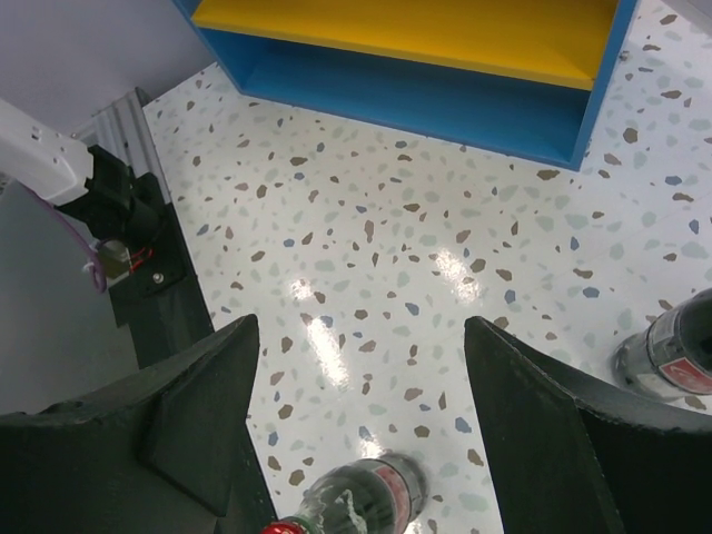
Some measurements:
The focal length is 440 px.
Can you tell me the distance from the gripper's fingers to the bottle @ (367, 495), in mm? About 164 mm.
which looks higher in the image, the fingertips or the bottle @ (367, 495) The fingertips.
